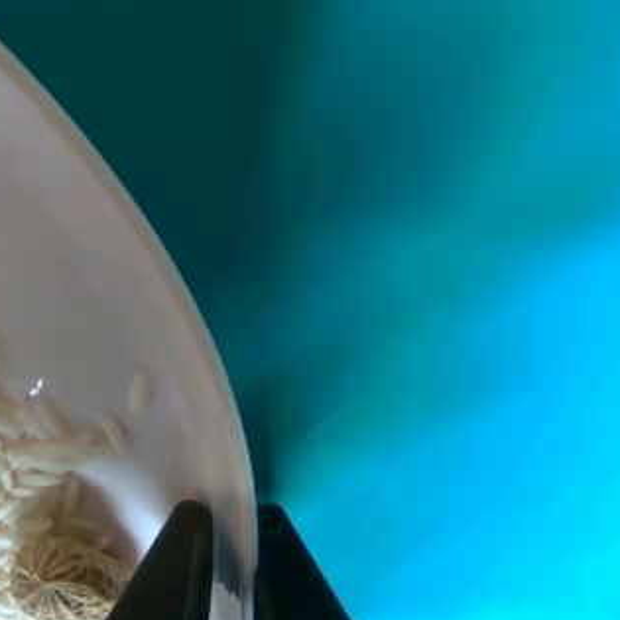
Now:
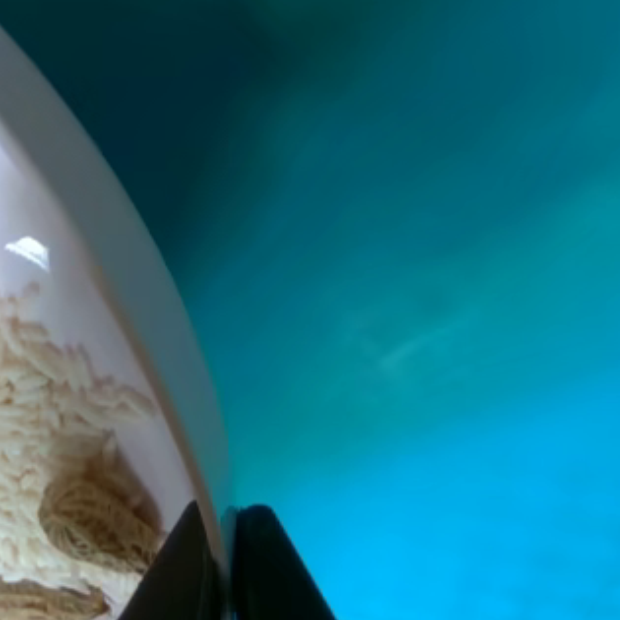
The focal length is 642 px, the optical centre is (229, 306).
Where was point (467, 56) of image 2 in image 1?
[273, 248]
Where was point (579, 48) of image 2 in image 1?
[429, 235]
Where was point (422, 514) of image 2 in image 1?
out of view
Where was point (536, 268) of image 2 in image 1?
[398, 507]
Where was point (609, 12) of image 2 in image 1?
[465, 188]
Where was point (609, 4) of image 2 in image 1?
[464, 177]
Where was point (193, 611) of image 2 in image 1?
on the gripper
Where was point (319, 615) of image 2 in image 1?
on the gripper
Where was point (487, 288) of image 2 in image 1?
[337, 536]
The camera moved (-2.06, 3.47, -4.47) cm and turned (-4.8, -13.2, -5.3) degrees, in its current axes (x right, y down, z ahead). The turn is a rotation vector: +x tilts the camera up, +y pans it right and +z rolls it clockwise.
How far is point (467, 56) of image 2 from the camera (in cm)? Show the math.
Same point in image 1: (273, 248)
Lens distortion: small
Corrected for the turn = (273, 248) rotated by (4.8, 13.2, 5.3) degrees = (436, 201)
Shift in y = 201 − 56 = 145 px
Pixels from centre = 201 − 306 = -105 px
Depth = (focal length × move down − pixels from centre × move ahead) ÷ shift = (642 × 3.47 − (-105) × (-4.47)) ÷ 145 = (2227.74 − 469.35) ÷ 145 = 1758.39 ÷ 145 = 12.1 cm
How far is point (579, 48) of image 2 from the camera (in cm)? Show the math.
Same point in image 1: (429, 235)
Lens distortion: small
Corrected for the turn = (429, 235) rotated by (4.8, 13.2, 5.3) degrees = (620, 197)
Shift in y = 197 − 48 = 149 px
Pixels from centre = 197 − 306 = -109 px
Depth = (focal length × move down − pixels from centre × move ahead) ÷ shift = (642 × 3.47 − (-109) × (-4.47)) ÷ 149 = (2227.74 − 487.23) ÷ 149 = 1740.51 ÷ 149 = 11.7 cm
